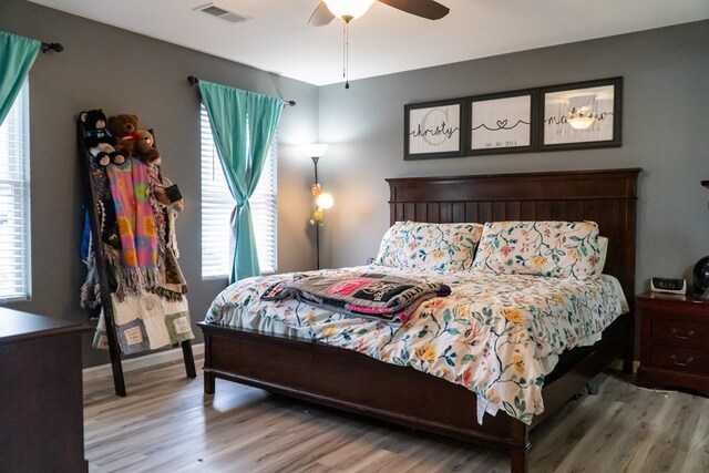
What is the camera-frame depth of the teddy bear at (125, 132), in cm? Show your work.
Opposite edges: (125, 113), (125, 156)
Actual size across the line of sight: about 28.8 cm
Apparent size = 156 - 113 = 43 px
Focal length: about 560 px
Distance = focal length * actual size / apparent size = 560 * 28.8 / 43 = 375.1 cm
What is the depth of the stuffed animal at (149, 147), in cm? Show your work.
Opposite edges: (140, 129), (151, 165)
Actual size across the line of sight: about 26.0 cm
Apparent size = sqrt((151 - 140)^2 + (165 - 129)^2) = 38 px
Distance = focal length * actual size / apparent size = 560 * 26.0 / 38 = 383.2 cm
